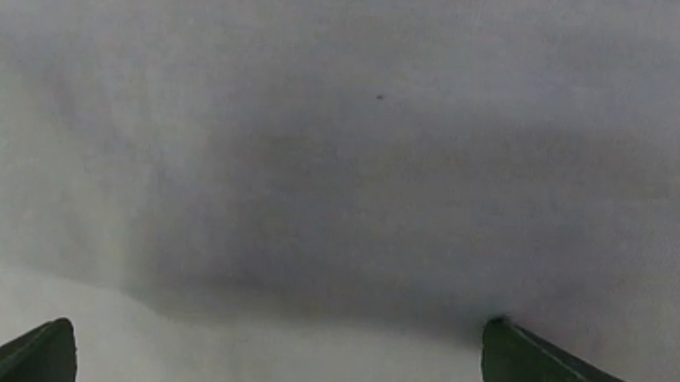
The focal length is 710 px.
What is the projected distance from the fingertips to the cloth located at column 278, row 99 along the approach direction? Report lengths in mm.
25 millimetres
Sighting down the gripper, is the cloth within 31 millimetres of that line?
no
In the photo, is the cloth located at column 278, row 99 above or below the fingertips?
above
